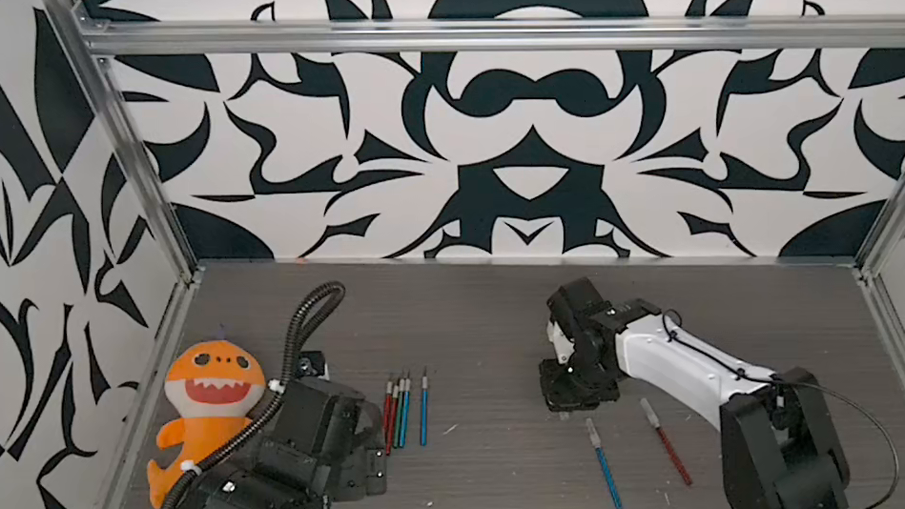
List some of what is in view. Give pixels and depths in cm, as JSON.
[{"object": "blue knife", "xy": [609, 479], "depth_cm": 98.6}]
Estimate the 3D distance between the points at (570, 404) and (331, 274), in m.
0.51
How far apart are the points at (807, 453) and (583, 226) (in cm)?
66.8
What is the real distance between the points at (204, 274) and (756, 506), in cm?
97.4
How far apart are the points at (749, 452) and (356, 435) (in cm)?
33.0
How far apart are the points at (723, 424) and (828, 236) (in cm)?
75.3
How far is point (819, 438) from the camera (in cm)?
63.2
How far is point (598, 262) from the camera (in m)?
1.28
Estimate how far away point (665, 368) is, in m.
0.72
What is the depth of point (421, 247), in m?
1.24
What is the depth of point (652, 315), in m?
0.78
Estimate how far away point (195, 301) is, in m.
1.21
